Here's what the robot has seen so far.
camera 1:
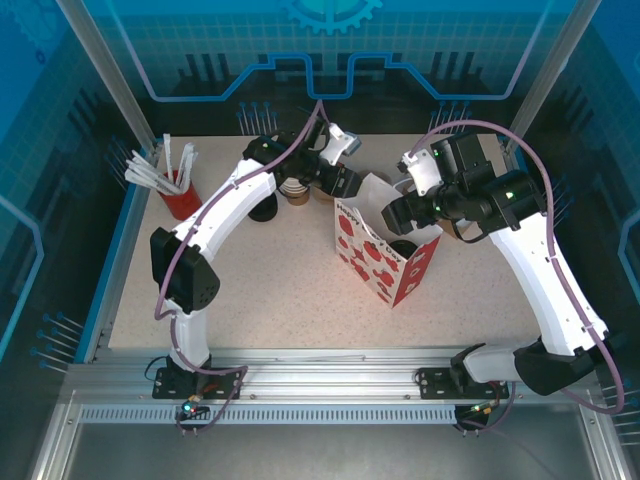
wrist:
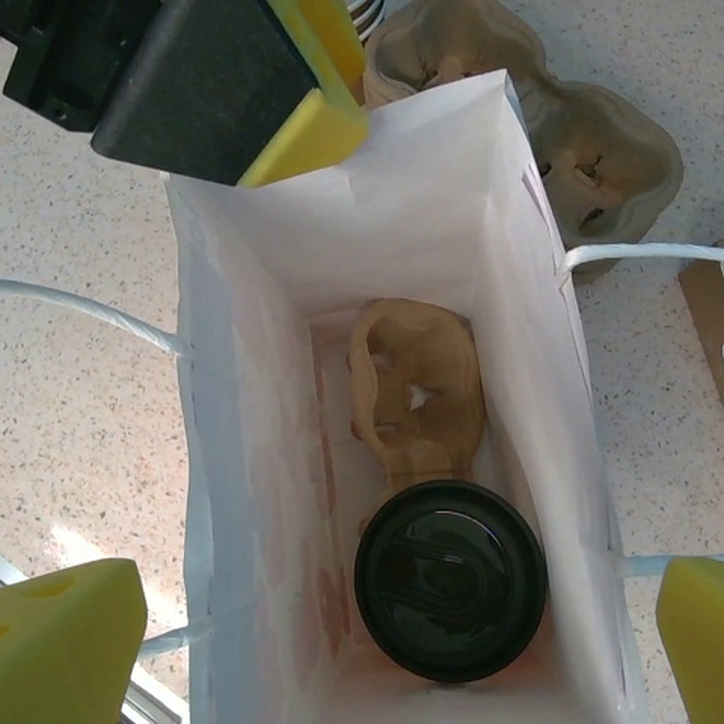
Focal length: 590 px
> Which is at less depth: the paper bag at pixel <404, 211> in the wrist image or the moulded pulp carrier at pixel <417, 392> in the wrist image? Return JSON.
{"answer": "paper bag"}
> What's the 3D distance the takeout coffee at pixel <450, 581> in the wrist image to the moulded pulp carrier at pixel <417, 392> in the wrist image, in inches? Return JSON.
{"answer_in": 6.6}
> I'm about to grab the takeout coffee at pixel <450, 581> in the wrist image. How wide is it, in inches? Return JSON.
{"answer_in": 3.4}
